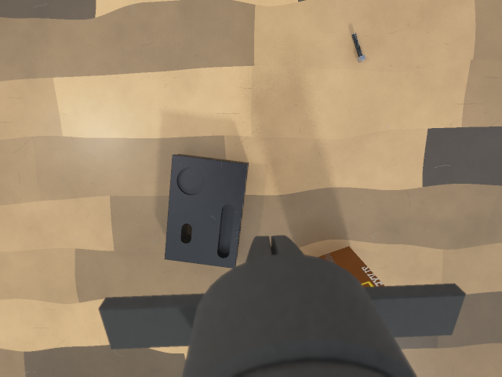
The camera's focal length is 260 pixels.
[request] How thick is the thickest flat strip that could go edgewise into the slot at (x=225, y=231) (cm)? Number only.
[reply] 1.1
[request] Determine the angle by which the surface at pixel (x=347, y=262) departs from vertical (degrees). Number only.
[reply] 0
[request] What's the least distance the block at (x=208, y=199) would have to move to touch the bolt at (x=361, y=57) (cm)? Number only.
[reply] 12.9
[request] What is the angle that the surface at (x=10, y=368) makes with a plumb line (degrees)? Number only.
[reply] 90
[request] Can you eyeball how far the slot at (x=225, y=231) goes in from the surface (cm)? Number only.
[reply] 1.1
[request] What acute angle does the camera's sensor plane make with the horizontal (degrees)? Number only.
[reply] 9
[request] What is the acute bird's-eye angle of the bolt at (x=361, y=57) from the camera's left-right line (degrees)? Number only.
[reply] 69
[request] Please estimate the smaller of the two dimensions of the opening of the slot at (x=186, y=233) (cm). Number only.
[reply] 1.0
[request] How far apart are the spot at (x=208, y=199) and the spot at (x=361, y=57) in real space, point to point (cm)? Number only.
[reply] 17.9
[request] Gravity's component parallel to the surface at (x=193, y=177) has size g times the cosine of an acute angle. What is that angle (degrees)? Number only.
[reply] 90
